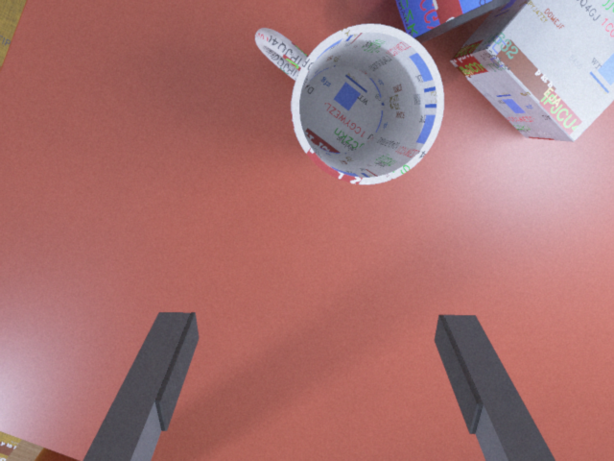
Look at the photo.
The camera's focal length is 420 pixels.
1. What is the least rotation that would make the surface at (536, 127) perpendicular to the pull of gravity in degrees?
90
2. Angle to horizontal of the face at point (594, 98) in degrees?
0
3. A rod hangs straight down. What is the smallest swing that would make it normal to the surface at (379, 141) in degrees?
86
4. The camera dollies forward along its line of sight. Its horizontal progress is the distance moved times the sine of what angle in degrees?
16
